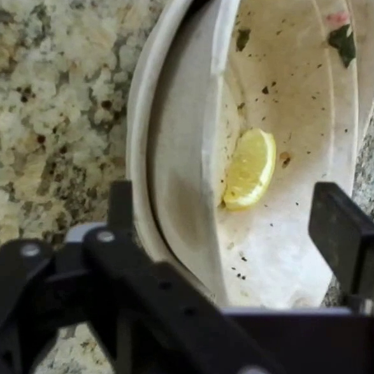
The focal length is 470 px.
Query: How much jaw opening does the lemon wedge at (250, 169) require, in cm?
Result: roughly 2.9 cm
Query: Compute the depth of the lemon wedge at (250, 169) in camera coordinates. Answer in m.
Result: Around 0.306 m.
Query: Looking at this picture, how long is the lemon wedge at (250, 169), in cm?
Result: 5.6 cm or so.
